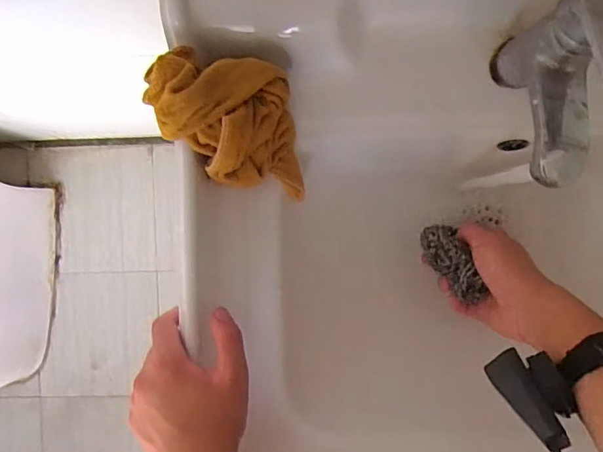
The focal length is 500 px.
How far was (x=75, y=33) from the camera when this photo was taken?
1.106m

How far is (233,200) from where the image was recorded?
17.42 inches

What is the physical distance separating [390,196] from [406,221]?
0.037 meters

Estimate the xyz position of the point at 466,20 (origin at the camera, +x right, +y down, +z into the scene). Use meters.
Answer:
(0.146, -0.181, 0.445)

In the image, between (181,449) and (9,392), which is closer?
(181,449)

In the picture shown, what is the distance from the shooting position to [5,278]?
106.9 cm

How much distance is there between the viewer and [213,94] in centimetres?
39.0

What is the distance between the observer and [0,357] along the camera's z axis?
1129mm

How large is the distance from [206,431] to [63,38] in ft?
3.306

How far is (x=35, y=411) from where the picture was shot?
121.9cm

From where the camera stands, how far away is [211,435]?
377 mm

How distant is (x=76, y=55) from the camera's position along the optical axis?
3.660 feet

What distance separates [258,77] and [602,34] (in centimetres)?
23.6

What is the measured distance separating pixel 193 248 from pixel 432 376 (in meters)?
0.368

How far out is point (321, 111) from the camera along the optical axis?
1.562 ft

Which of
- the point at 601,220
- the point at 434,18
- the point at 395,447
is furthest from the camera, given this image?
the point at 395,447

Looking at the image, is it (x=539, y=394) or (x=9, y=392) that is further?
(x=9, y=392)

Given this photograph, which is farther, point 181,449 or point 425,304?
point 425,304

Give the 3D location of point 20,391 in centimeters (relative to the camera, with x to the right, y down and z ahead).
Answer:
(-66.2, 39.0, 118.9)

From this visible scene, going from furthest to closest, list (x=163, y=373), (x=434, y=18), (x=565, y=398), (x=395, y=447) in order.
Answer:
(x=395, y=447) > (x=434, y=18) > (x=163, y=373) > (x=565, y=398)

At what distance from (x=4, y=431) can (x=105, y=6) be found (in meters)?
1.014

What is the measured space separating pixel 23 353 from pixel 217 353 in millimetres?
979

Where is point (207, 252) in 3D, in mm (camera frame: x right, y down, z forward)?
(-81, 23, 432)
